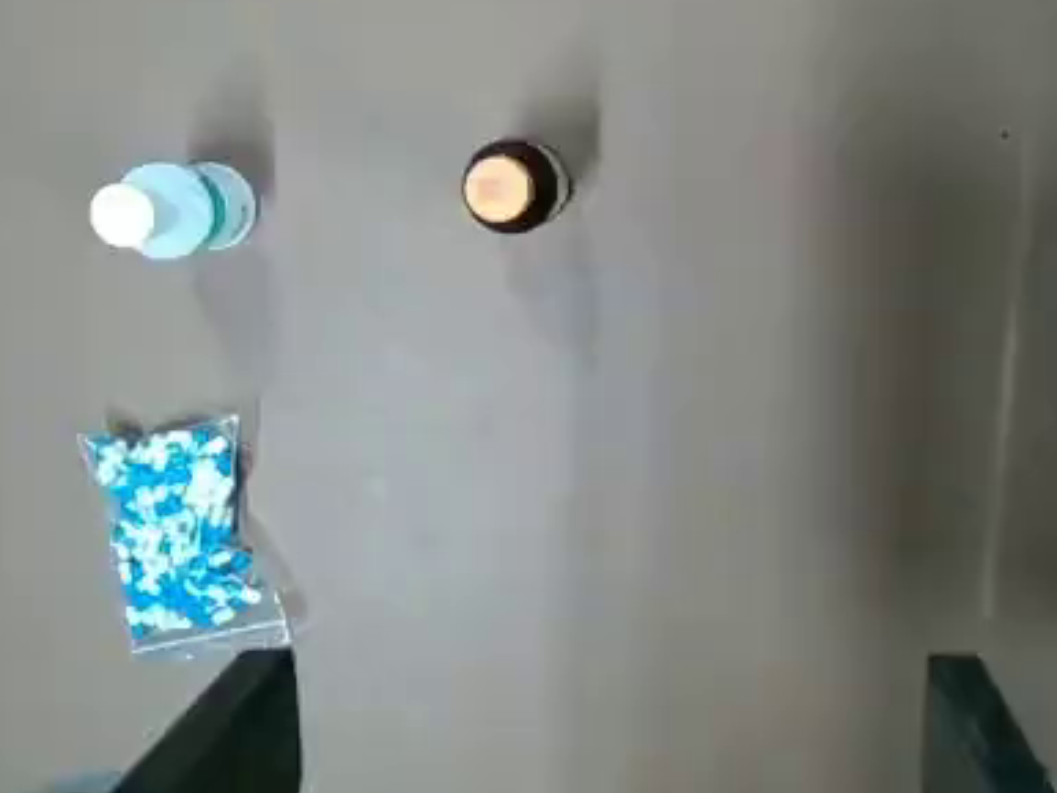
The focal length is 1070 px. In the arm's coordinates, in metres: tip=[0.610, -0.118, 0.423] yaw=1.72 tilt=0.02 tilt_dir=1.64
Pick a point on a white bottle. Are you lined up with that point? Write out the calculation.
White bottle: at (160, 209)
Spot straight below the gripper: (660, 318)
Offset right in the picture ≈ -0.227 m
Offset up in the picture ≈ 0.062 m
Picture right, in the arm's axes = (cos(yaw), sin(yaw)) = (cos(1.72), sin(1.72)) = (-0.149, 0.989)
Picture up, in the arm's axes = (-sin(yaw), cos(yaw)) = (-0.989, -0.149)
Move = offset right * picture right + offset up * picture up = -0.227 * (-0.149, 0.989) + 0.062 * (-0.989, -0.149) = (-0.027, -0.234) m
Goal = tip + move = (0.610, -0.118) + (-0.027, -0.234) = (0.583, -0.352) m
Length of the move = sqrt((-0.027)^2 + (-0.234)^2) = 0.236 m
Lined up (within 0.02 m)? 0.236 >= 0.02, so no
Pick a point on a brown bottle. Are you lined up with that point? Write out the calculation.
Brown bottle: at (514, 187)
Spot straight below the gripper: (660, 318)
Offset right in the picture ≈ -0.063 m
Offset up in the picture ≈ 0.070 m
Picture right, in the arm's axes = (cos(yaw), sin(yaw)) = (cos(1.72), sin(1.72)) = (-0.149, 0.989)
Picture up, in the arm's axes = (-sin(yaw), cos(yaw)) = (-0.989, -0.149)
Move = offset right * picture right + offset up * picture up = -0.063 * (-0.149, 0.989) + 0.070 * (-0.989, -0.149) = (-0.060, -0.073) m
Goal = tip + move = (0.610, -0.118) + (-0.060, -0.073) = (0.550, -0.191) m
Length of the move = sqrt((-0.060)^2 + (-0.073)^2) = 0.094 m
Lined up (within 0.02 m)? 0.094 >= 0.02, so no
